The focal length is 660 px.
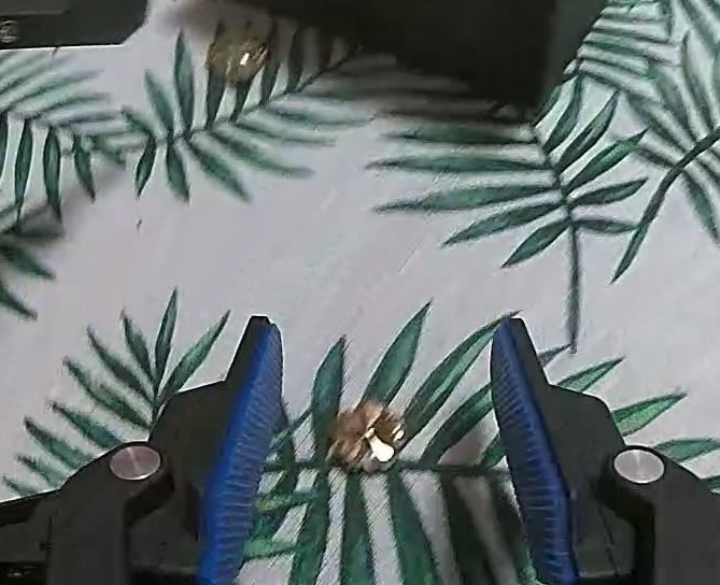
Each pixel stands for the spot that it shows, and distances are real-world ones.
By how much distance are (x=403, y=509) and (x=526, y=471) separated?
2.04 inches

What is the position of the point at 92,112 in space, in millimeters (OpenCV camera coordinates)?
(-88, -56, 198)

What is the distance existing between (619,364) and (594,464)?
0.068 m

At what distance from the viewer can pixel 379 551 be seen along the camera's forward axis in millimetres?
129

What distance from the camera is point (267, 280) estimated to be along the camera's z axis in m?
0.163

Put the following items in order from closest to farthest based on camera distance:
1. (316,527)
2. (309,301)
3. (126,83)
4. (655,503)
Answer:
(655,503) → (316,527) → (309,301) → (126,83)

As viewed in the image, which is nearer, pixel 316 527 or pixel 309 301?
pixel 316 527

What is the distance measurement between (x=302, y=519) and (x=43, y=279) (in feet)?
0.313

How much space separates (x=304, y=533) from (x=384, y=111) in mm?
118

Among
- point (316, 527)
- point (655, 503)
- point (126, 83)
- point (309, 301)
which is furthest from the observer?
point (126, 83)

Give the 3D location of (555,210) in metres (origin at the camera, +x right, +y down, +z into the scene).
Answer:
(0.050, -0.020, 0.165)

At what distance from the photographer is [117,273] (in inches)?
6.57

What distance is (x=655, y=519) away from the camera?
68 mm

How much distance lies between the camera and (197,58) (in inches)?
8.11

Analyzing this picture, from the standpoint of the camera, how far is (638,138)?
0.174 metres

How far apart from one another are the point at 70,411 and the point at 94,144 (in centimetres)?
8.6

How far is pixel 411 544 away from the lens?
12.9 cm

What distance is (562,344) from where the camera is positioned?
0.484ft

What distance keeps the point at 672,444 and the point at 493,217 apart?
0.072 m

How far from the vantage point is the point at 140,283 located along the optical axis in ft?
0.542

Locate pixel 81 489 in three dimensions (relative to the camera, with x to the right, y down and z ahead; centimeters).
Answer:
(-3.3, 2.5, 7.3)

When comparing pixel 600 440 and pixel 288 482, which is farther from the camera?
pixel 288 482

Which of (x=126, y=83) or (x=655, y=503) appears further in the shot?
(x=126, y=83)
